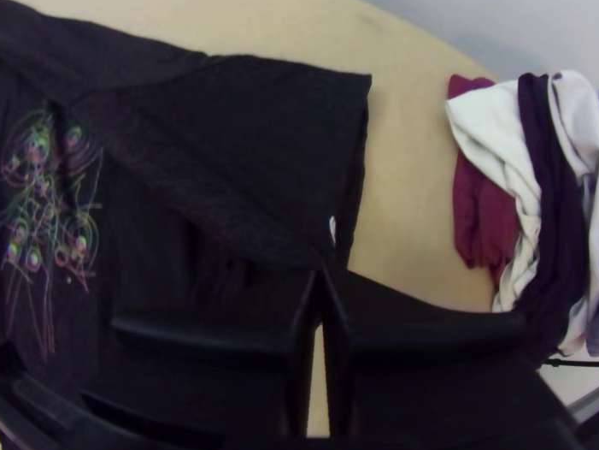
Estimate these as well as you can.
The camera depth at the surface at 252,22 is 24 cm.
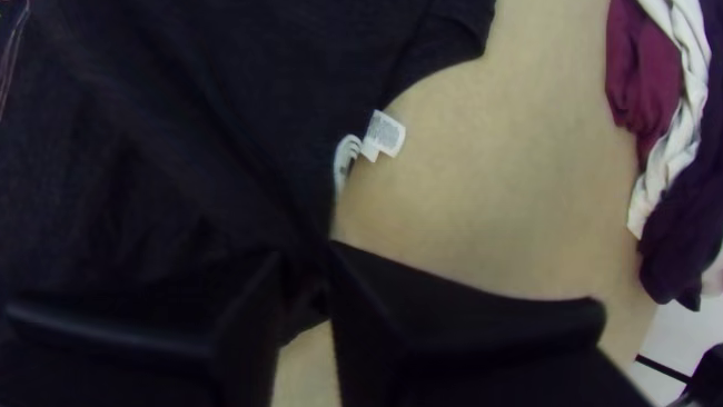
The camera depth at the surface at 63,102 is 13 cm.
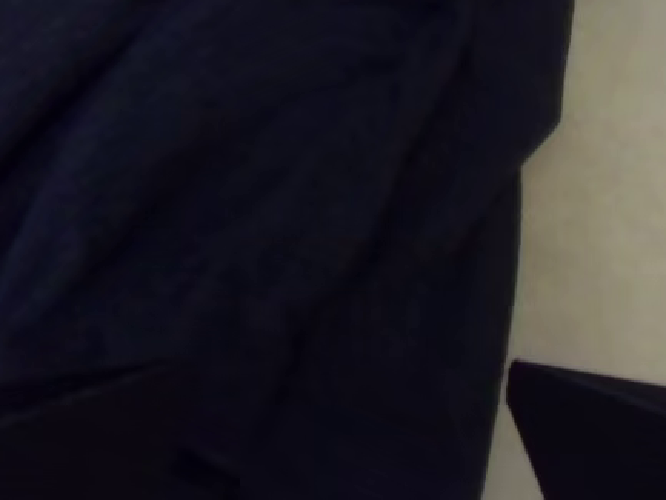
The camera depth at the surface at 451,82 is 17 cm.
